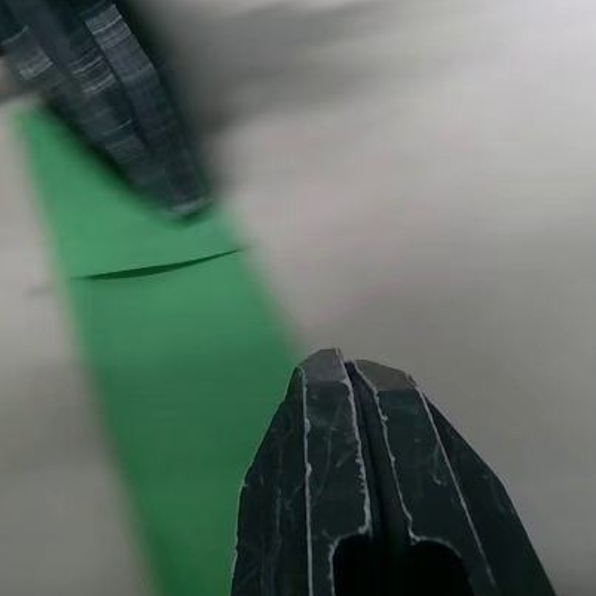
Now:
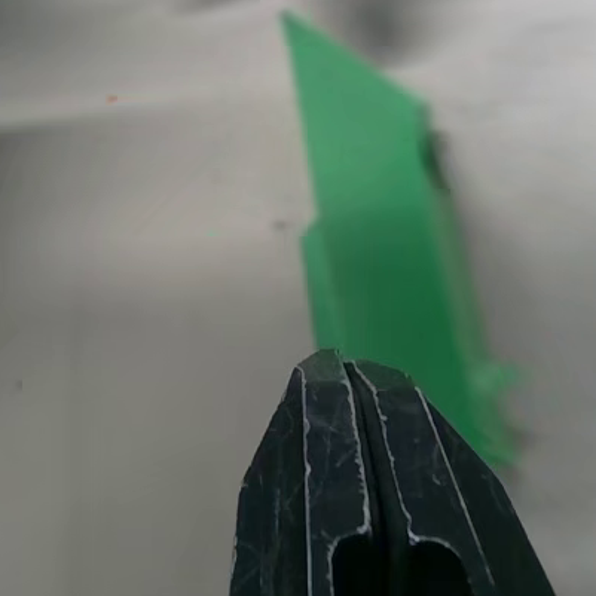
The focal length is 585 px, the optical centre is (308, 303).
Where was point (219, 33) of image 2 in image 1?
out of view
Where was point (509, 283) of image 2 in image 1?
[312, 287]
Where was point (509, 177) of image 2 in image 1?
[287, 166]
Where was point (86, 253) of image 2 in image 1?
out of view
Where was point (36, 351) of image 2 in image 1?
out of view
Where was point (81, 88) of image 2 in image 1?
out of view
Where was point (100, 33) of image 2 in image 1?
out of view
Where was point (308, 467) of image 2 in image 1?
on the gripper
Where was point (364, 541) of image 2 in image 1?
on the gripper
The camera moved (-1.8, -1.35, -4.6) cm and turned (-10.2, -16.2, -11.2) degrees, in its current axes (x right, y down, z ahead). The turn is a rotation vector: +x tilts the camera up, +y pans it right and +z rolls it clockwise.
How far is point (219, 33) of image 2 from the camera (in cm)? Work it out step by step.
Same point in image 1: out of view, so can't triangulate
Depth ≈ 20.7 cm
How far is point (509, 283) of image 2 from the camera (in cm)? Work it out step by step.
Same point in image 1: (312, 287)
Lens distortion: small
Without the rotation = (312, 287) rotated by (10.2, 16.2, 11.2) degrees = (498, 196)
Disparity in y = 196 - 283 = -87 px
Pixels from centre = 196 - 303 = -107 px
Depth = (focal length * move down - pixels from centre * move ahead) / disparity = (585 * (-1.35) - (-107) * (-4.6)) / (-87) = (-789.75 - 492.2) / (-87) = -1281.95 / (-87) = 14.7 cm
